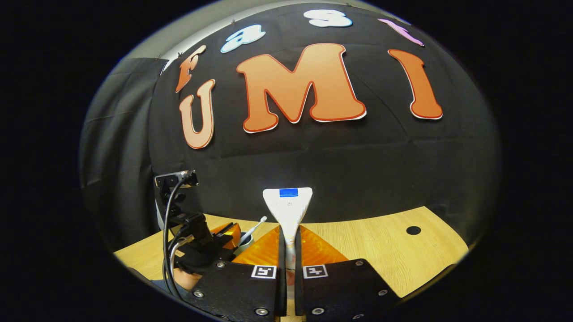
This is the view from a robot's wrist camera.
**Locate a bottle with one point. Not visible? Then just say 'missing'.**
missing

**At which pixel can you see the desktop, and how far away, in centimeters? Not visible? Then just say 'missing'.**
column 380, row 251, 24.6 cm

